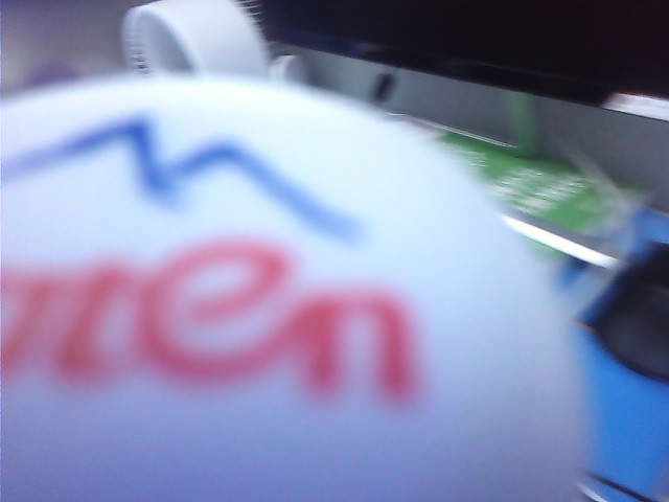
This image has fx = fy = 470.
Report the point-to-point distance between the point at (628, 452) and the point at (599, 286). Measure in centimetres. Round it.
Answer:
Approx. 10 cm
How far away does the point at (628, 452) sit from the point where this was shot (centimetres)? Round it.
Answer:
Approx. 27 cm
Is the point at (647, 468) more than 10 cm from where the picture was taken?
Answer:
Yes
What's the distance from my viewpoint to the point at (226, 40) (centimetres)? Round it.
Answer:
Approx. 59 cm
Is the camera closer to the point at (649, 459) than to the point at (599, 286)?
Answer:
Yes
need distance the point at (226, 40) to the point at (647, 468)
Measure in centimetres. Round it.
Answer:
Approx. 59 cm
